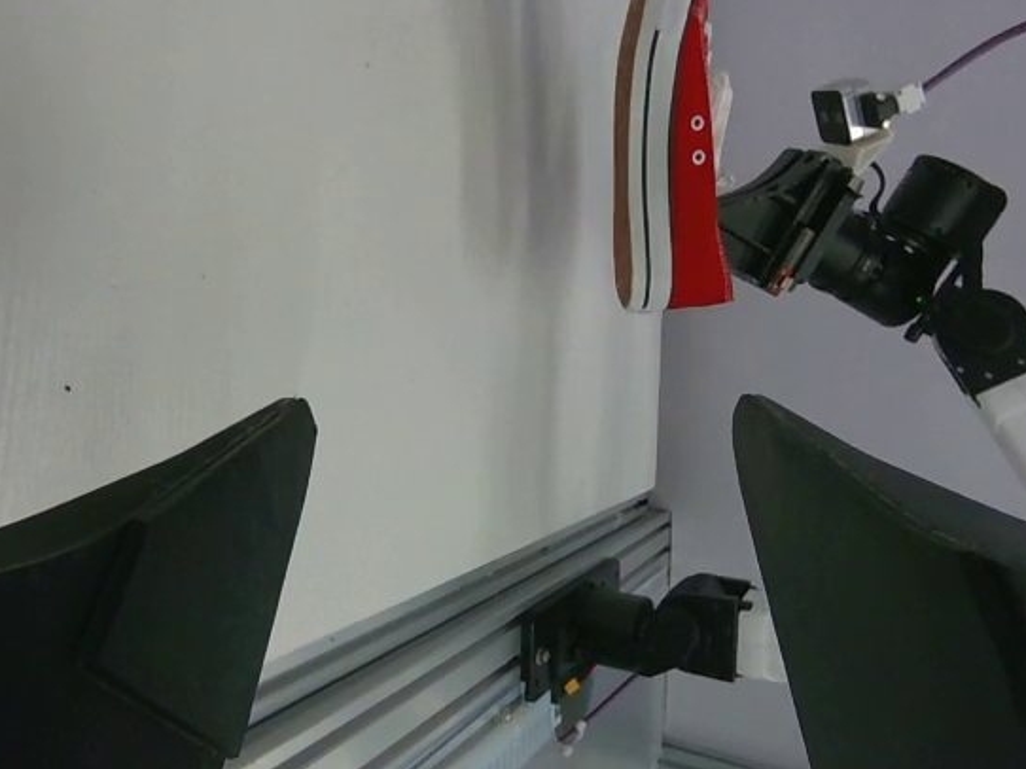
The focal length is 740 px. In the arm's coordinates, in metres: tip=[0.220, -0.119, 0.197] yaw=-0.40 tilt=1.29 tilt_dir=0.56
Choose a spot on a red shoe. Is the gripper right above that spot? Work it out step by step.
Red shoe: pixel (671, 266)
Where the gripper would land: (12, 389)
Offset right in the image ≈ 0.324 m
Offset up in the image ≈ 0.062 m
Image right, in the arm's axes = (cos(yaw), sin(yaw)) = (cos(-0.40), sin(-0.40)) = (0.921, -0.389)
Image up, in the arm's axes = (-sin(yaw), cos(yaw)) = (0.389, 0.921)
Move = offset right × image right + offset up × image up = 0.324 × (0.921, -0.389) + 0.062 × (0.389, 0.921) = (0.323, -0.069) m
Goal = tip + move = (0.220, -0.119) + (0.323, -0.069) = (0.543, -0.188) m
Distance to move = √(0.323² + (-0.069)²) = 0.330 m
Lined up (within 0.02 m)? 0.330 ≥ 0.02, so no
